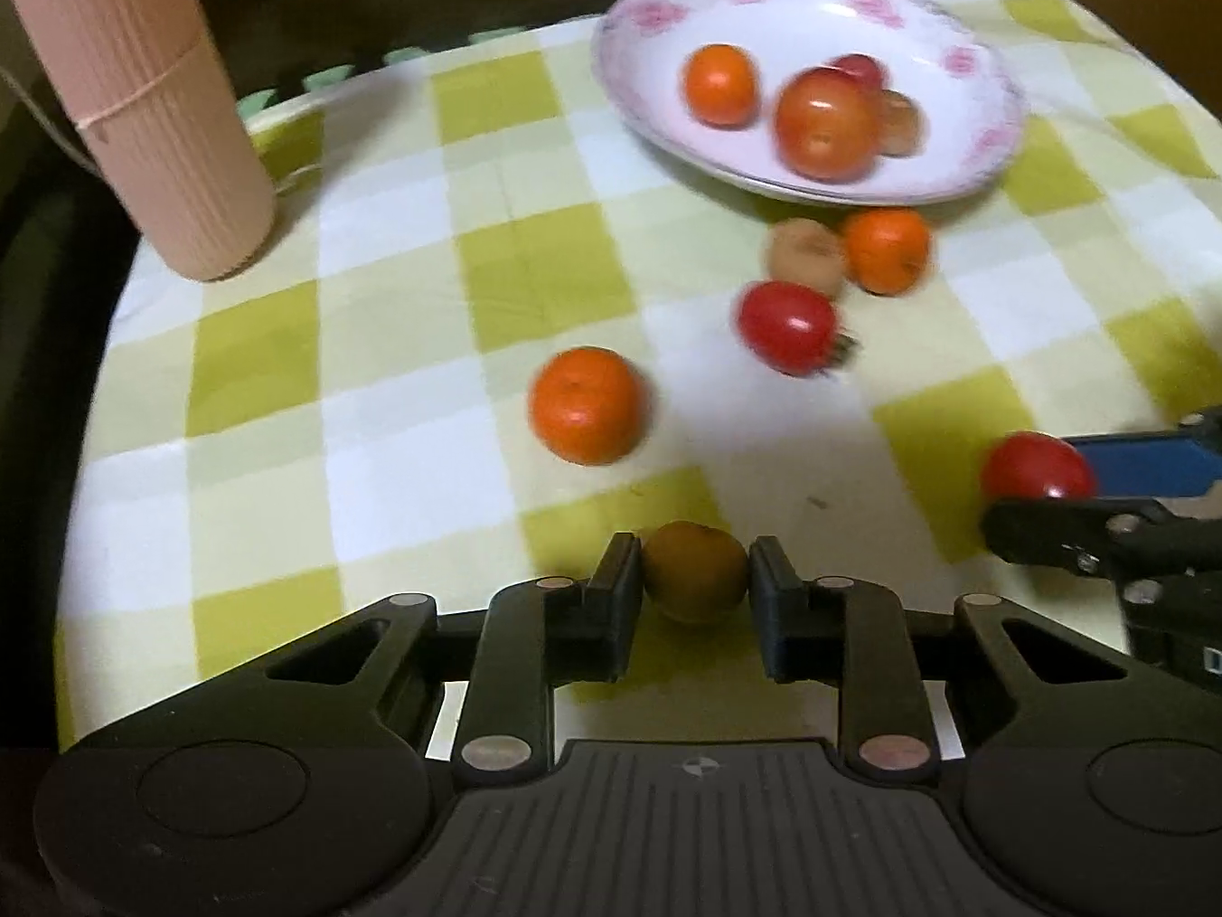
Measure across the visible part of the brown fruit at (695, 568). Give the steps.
Physical size ≈ 2.3 cm
Edges: (695, 523), (695, 624)
Apparent size = 624 − 523 = 101 px
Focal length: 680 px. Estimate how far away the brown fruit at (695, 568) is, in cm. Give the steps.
Distance from the camera = focal length × physical size ÷ apparent size = 680 × 2.3 ÷ 101 = 15.5 cm
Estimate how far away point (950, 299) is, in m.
0.239
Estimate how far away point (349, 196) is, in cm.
24.8
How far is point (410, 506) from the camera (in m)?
0.186
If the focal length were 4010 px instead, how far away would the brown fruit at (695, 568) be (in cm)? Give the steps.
Distance from the camera = focal length × physical size ÷ apparent size = 4010 × 2.3 ÷ 101 = 91.3 cm
